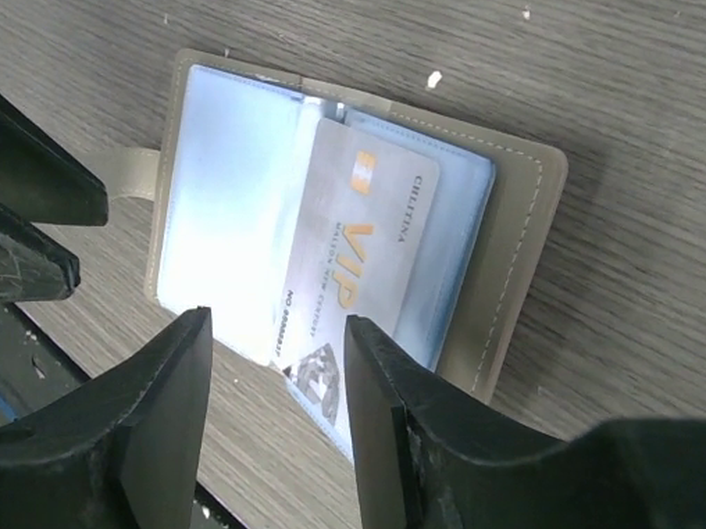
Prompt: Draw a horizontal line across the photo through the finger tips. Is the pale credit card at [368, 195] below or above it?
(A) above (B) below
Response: (A)

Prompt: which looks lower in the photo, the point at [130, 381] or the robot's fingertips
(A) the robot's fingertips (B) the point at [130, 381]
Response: (B)

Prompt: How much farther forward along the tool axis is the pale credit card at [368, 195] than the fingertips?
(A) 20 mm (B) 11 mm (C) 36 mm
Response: (C)

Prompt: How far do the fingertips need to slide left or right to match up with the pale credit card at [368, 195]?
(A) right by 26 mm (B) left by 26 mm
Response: (A)

